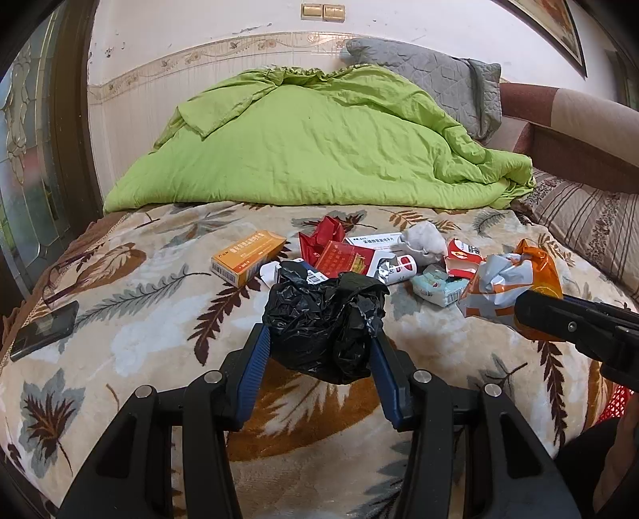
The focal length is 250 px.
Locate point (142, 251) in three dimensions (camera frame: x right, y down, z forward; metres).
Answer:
(-0.303, -0.024, 0.344)

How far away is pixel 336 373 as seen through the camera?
0.404ft

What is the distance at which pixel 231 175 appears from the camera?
505mm

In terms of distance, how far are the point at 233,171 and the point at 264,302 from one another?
1.241ft

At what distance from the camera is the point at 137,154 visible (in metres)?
0.77

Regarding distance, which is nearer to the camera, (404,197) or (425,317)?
(425,317)

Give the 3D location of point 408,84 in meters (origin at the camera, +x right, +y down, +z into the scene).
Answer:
(0.296, -0.591, 0.600)

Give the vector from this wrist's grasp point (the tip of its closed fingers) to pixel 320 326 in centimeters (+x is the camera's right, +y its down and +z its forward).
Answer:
(0.1, -0.4, -1.0)

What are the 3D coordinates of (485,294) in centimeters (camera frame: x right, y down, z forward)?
(9.5, 1.6, 11.5)

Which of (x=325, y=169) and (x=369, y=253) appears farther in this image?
(x=325, y=169)

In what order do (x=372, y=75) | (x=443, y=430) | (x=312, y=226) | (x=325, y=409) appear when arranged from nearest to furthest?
(x=443, y=430), (x=325, y=409), (x=312, y=226), (x=372, y=75)

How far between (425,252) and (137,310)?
365mm

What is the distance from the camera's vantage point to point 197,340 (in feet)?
0.67

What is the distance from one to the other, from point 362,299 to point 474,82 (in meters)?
1.10

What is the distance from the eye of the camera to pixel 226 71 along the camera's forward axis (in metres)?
0.66

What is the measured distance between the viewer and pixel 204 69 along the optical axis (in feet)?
2.10

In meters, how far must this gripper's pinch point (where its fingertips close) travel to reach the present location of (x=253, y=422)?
0.09

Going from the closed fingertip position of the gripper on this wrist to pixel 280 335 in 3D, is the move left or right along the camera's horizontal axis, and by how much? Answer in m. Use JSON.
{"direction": "left", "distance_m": 0.019}

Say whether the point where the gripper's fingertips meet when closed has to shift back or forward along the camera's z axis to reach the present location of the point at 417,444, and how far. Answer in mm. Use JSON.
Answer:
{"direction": "back", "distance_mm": 81}

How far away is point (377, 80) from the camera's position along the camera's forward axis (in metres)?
0.62

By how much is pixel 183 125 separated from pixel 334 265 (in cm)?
63.6

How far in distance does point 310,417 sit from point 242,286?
176 mm

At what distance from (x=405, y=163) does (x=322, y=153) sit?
9.15 inches

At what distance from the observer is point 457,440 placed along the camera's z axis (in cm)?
12.5

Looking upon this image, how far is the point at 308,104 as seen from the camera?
59.0 centimetres

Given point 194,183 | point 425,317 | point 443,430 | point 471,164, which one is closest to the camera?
point 443,430

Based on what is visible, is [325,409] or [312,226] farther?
[312,226]
